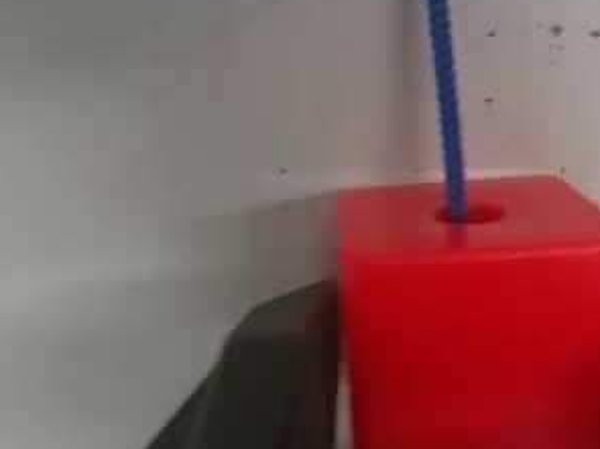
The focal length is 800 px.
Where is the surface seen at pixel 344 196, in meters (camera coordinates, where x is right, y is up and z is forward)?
(0.006, 0.004, 0.104)

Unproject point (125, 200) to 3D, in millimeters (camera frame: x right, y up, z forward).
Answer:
(-22, 3, 107)

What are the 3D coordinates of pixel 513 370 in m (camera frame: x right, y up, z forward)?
(0.022, -0.015, 0.080)

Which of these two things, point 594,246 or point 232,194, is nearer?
point 594,246

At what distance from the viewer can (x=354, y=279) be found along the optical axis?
3.19 inches

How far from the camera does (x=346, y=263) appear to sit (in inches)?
3.22

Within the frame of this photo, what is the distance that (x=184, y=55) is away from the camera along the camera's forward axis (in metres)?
0.101

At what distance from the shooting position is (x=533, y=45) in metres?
0.097

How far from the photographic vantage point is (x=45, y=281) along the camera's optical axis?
111mm

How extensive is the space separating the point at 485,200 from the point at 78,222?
2.09 inches

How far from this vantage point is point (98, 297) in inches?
4.38

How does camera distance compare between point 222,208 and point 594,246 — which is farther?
point 222,208

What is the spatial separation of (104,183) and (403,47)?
4.2 centimetres

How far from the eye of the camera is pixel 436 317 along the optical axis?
0.080 m

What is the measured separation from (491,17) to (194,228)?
1.84 inches

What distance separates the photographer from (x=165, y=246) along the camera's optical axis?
109mm

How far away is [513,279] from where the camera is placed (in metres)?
0.078

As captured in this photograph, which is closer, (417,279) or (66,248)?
(417,279)

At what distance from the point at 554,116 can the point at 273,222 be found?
3.9 centimetres
